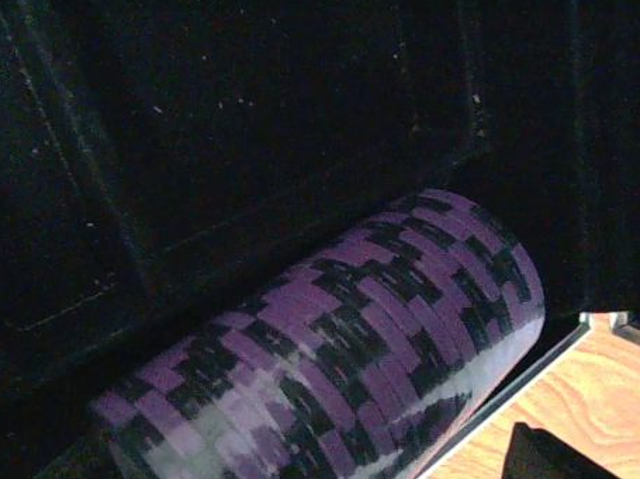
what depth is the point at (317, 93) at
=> Its depth is about 9.7 cm.
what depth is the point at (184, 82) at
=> Its depth is about 8.3 cm.
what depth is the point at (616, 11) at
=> Its depth is about 9.8 cm.
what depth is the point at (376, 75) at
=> Its depth is about 10.4 cm.
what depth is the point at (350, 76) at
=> Its depth is about 10.1 cm.
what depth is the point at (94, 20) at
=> Its depth is about 7.5 cm.
